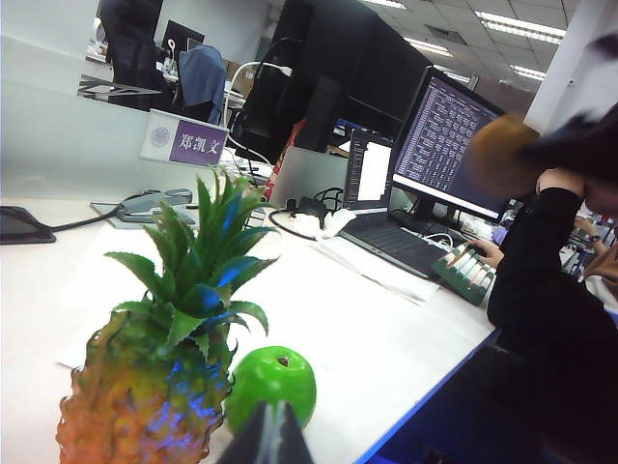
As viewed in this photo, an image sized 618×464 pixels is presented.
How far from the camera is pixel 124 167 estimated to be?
2.468 feet

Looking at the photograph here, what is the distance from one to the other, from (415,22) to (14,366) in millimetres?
6455

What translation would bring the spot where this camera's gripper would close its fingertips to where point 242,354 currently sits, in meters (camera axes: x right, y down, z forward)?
(-0.072, 0.094, 0.384)

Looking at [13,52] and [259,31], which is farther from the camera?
[259,31]

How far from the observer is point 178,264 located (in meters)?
0.247

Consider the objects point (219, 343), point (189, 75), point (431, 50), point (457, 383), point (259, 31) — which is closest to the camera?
point (219, 343)

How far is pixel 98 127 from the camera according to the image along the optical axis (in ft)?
2.269

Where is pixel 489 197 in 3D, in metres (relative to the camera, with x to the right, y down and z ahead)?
(0.631, -0.130, 1.617)

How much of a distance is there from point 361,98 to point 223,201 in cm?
125.4

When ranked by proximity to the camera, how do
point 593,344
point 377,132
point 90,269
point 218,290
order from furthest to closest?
point 377,132, point 593,344, point 90,269, point 218,290

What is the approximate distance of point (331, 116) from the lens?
1.273 m

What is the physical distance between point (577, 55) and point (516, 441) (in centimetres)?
359.8

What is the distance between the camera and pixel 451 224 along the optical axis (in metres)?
1.722

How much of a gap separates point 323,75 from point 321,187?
1.001 feet

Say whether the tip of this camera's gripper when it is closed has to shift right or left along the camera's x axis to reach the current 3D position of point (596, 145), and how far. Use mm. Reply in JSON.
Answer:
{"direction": "right", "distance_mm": 224}

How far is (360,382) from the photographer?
0.515 meters

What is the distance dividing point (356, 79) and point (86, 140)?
2.900 feet

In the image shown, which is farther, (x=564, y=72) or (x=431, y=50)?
(x=431, y=50)

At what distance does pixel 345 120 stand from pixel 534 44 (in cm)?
486.3

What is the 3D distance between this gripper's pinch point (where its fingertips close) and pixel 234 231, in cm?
16.5

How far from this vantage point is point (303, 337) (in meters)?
0.562

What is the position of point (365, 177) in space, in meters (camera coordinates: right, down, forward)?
(0.123, -0.142, 1.115)

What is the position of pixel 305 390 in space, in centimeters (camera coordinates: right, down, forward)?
(-1.0, 13.0, 36.4)

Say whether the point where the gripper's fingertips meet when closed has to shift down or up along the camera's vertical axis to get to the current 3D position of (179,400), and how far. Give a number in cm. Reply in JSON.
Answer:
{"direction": "down", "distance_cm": 6.0}

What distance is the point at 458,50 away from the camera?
603.6cm

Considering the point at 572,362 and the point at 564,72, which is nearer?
the point at 572,362

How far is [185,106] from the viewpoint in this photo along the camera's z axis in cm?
338.4
